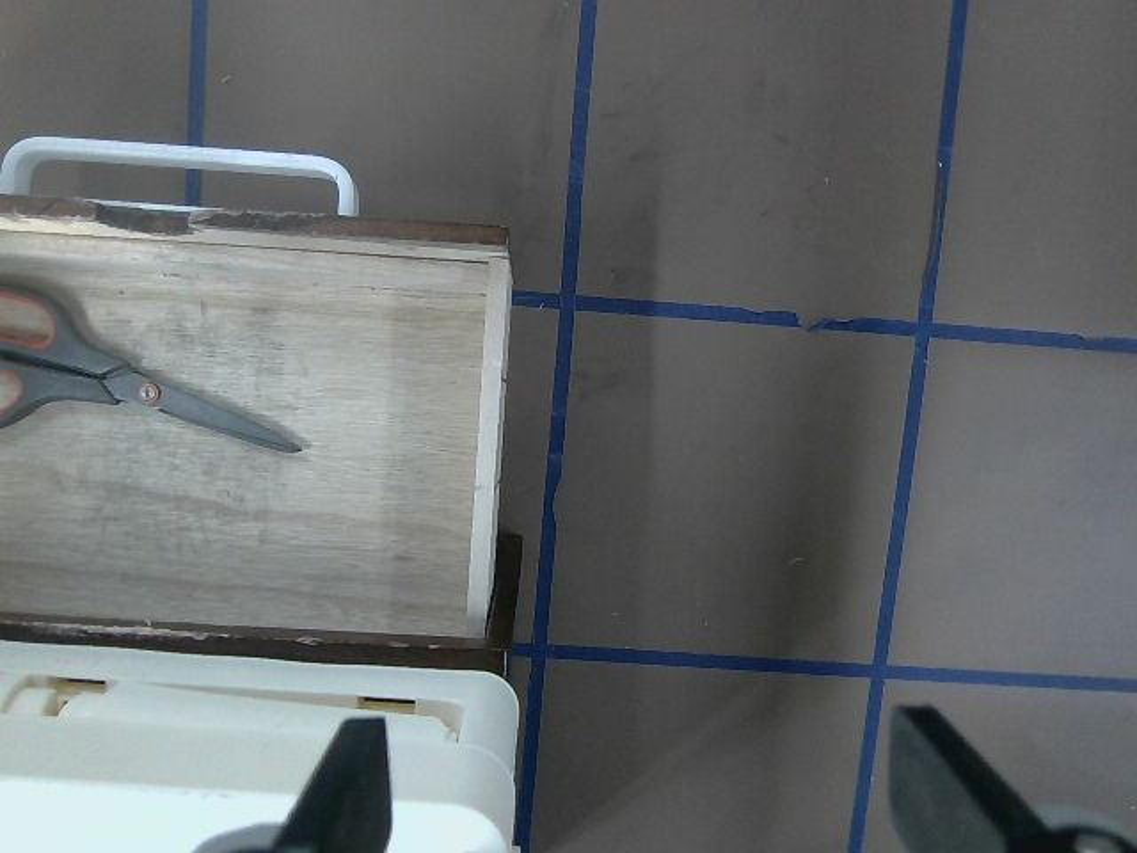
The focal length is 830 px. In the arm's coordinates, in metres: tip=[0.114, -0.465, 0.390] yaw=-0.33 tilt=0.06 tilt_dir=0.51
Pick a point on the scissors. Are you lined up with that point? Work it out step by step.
Scissors: pixel (48, 365)
Going straight down, the gripper lands at: (574, 481)
Error right in the image ≈ -0.264 m
Error up in the image ≈ 0.081 m
Image right, in the arm's axes = (cos(yaw), sin(yaw)) = (cos(-0.33), sin(-0.33)) = (0.946, -0.324)
Image up, in the arm's axes = (-sin(yaw), cos(yaw)) = (0.324, 0.946)
Move = error right · image right + error up · image up = -0.264 · (0.946, -0.324) + 0.081 · (0.324, 0.946) = (-0.224, 0.162) m
Goal = tip + move = (0.114, -0.465) + (-0.224, 0.162) = (-0.110, -0.303) m
Length of the move = √((-0.224)² + 0.162²) = 0.276 m
Lined up (within 0.02 m)? 0.276 ≥ 0.02, so no
